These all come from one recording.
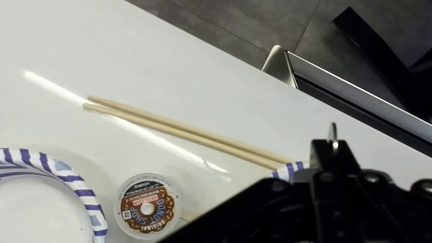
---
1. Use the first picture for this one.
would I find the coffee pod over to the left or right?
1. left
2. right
1. left
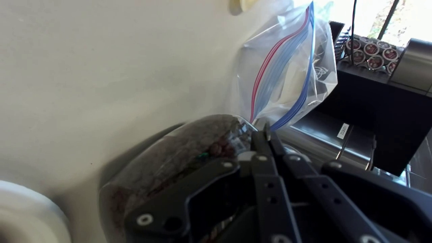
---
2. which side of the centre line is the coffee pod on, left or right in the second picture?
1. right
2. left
1. right
